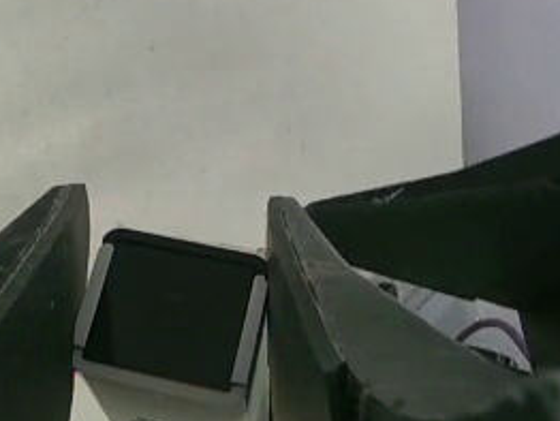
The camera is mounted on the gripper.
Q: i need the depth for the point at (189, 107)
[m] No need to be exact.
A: 0.44 m
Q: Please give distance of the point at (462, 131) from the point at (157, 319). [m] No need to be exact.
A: 0.71 m
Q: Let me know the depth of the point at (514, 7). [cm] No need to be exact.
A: 75 cm
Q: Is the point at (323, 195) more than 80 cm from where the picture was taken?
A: no
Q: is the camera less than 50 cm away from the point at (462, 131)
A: no
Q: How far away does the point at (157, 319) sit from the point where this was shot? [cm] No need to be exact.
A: 14 cm
